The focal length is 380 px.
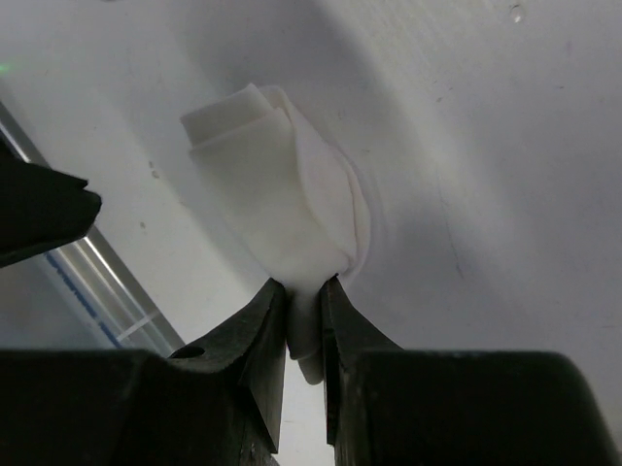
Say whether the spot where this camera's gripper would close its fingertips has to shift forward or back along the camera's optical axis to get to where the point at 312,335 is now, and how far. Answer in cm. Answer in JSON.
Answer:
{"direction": "back", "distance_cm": 1.9}

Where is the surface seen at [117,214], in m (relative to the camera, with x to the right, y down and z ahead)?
(-0.117, -0.010, 0.220)

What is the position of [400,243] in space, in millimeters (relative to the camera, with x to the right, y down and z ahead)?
(29, 4, 135)

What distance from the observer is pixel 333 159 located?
129mm

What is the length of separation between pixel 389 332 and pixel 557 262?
6.9 cm

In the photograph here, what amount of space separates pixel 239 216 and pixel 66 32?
0.131 m

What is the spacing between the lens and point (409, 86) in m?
0.111

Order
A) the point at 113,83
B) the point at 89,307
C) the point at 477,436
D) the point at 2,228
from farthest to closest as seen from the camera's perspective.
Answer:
the point at 89,307
the point at 113,83
the point at 2,228
the point at 477,436

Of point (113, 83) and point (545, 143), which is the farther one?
point (113, 83)

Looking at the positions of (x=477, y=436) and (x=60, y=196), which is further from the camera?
(x=60, y=196)

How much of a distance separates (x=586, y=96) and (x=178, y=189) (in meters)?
0.161

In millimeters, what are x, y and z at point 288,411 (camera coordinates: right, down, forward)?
(-18, 105, 222)

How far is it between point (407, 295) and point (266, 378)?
0.075 m

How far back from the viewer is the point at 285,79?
0.425ft

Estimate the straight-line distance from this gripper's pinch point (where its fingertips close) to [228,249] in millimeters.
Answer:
52

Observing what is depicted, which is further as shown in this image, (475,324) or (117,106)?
(117,106)

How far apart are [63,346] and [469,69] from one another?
422 millimetres

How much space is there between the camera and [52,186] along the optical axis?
0.275 feet

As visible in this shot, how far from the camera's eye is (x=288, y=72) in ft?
0.419

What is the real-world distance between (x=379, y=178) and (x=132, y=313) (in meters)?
0.215

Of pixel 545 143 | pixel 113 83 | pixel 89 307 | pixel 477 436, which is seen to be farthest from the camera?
pixel 89 307

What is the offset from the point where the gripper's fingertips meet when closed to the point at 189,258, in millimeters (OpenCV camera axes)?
(-64, -4, 55)

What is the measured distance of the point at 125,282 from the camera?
251 millimetres

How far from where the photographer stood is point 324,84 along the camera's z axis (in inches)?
4.86

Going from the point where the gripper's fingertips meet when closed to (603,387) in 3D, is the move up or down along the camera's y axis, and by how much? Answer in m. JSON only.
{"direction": "down", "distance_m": 0.032}

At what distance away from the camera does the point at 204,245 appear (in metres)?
0.192

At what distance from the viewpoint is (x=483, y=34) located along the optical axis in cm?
9.6
